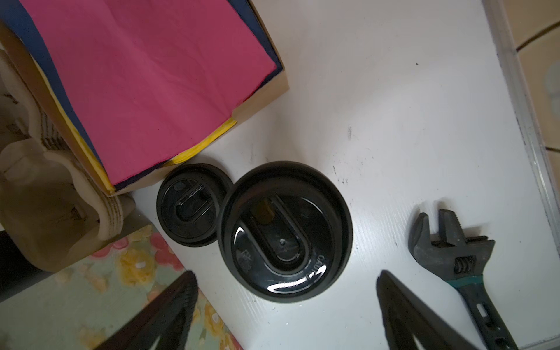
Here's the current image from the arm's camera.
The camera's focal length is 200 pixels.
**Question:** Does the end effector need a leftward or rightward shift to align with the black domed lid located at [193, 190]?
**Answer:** left

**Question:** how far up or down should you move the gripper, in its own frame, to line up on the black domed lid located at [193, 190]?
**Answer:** 2.5 cm down

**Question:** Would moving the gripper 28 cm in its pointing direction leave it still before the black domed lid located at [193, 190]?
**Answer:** no

